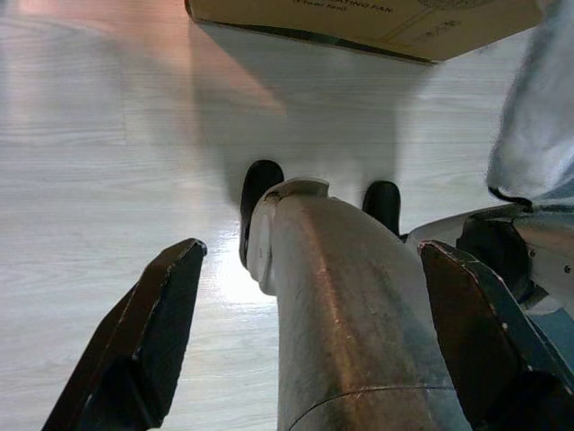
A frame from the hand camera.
In this picture, how far from the camera is pixel x=61, y=276?
The camera is separated from pixel x=61, y=276 by 583 millimetres.
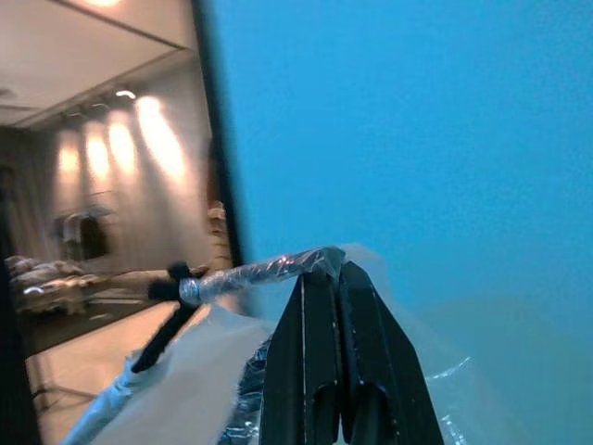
In this picture, how far from the camera is pixel x=530, y=325?
The camera is separated from pixel x=530, y=325 by 260 millimetres.
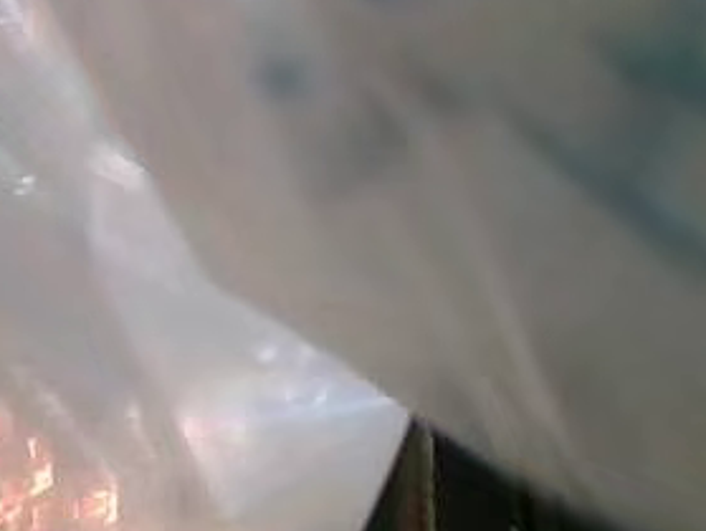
In this picture, how far from the camera is pixel x=34, y=529?
The camera is separated from pixel x=34, y=529 by 123 millimetres.
